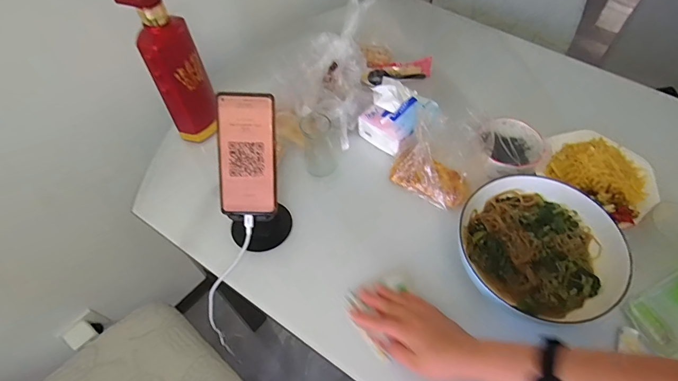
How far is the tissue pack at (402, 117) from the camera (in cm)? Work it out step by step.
Opposite edges: (412, 90), (378, 148)
Physical span across the view ~ 12.5 cm
Span in the image = sqrt((412 - 378)**2 + (148 - 90)**2) = 67 px
Focal length ~ 380 px
Depth = focal length * physical span / span in the image = 380 * 12.5 / 67 = 70.9 cm
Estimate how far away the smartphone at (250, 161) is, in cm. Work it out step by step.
Opposite edges: (245, 93), (248, 214)
Physical span across the view ~ 16.2 cm
Span in the image = sqrt((248 - 245)**2 + (214 - 93)**2) = 121 px
Depth = focal length * physical span / span in the image = 380 * 16.2 / 121 = 50.9 cm
